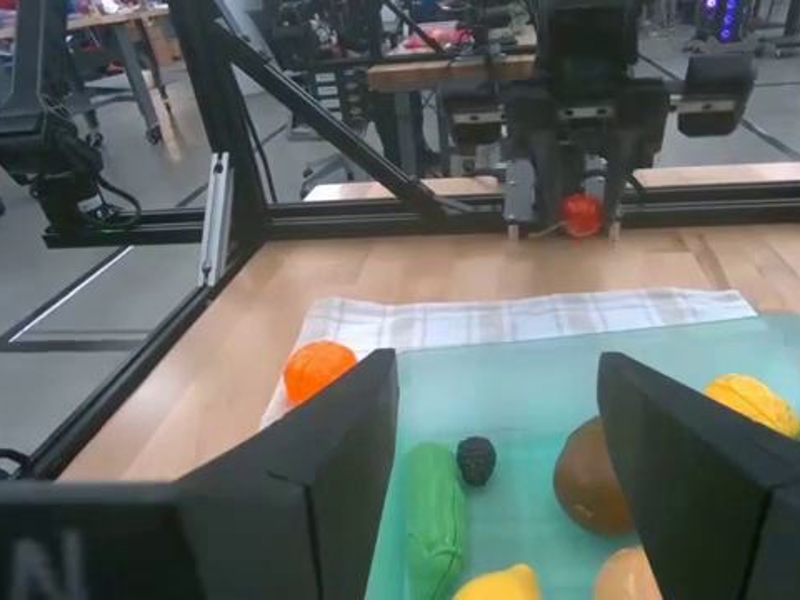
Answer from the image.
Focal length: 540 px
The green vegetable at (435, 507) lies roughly 7 inches from the fingertips.
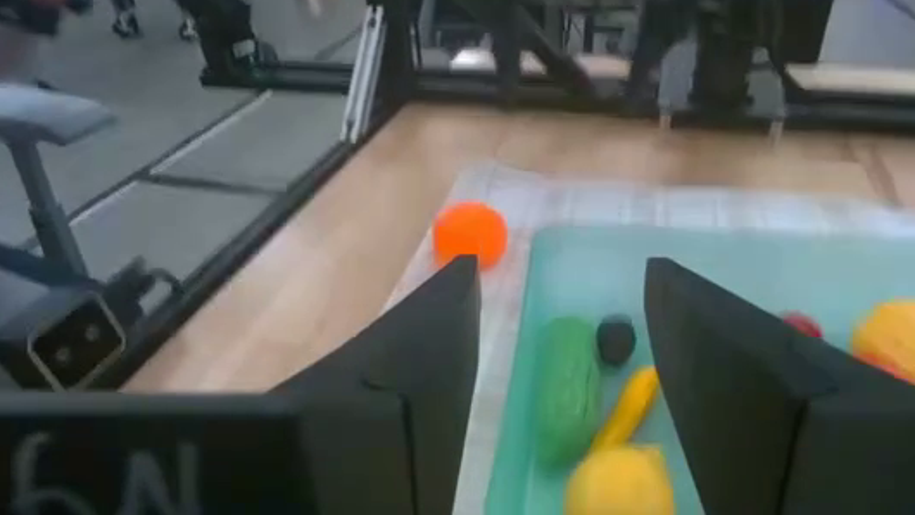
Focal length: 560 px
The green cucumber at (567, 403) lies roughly 7 inches from the fingertips.
